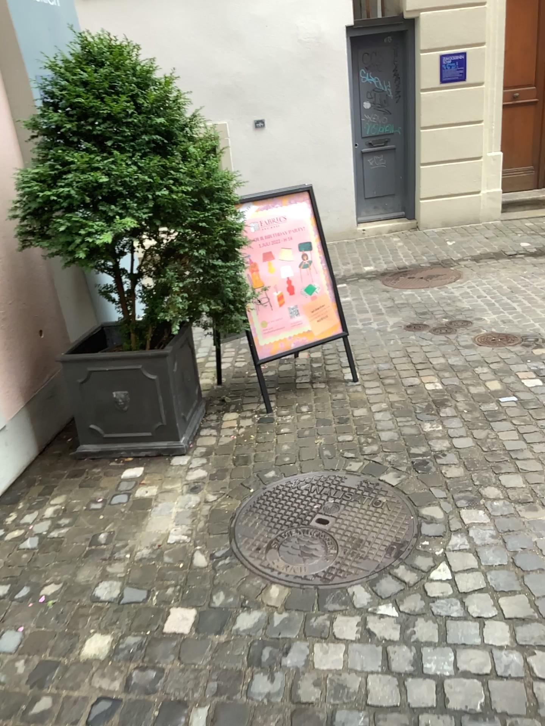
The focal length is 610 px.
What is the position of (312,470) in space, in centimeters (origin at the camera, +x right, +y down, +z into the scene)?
(18, 52, 269)

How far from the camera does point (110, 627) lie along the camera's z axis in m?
1.94

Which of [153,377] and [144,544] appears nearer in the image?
[144,544]

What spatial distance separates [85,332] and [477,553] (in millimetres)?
2409

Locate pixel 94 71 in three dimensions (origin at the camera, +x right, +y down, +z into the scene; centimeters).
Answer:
(-76, -121, 258)

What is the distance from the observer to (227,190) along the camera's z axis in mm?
2816

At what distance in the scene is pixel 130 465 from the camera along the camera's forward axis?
290 centimetres

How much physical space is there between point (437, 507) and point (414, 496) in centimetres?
11

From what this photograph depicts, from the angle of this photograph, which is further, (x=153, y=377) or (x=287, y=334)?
(x=287, y=334)

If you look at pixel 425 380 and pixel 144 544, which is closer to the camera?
pixel 144 544

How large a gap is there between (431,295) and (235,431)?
8.34 feet

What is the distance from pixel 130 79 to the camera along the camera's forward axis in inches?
102

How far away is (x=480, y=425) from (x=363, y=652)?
1.44m

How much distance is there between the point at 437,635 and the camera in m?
1.77

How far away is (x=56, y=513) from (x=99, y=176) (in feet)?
4.64

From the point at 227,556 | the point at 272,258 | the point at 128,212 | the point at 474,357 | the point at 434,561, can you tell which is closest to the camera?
the point at 434,561

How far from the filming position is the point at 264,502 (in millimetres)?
2518

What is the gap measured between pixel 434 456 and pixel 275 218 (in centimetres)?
156

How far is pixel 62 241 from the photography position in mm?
2564

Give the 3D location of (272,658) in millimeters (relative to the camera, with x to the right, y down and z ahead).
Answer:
(4, 886, 1768)

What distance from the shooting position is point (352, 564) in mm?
2100

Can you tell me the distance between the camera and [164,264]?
9.75ft

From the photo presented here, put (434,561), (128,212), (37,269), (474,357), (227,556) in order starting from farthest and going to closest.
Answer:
1. (474,357)
2. (37,269)
3. (128,212)
4. (227,556)
5. (434,561)
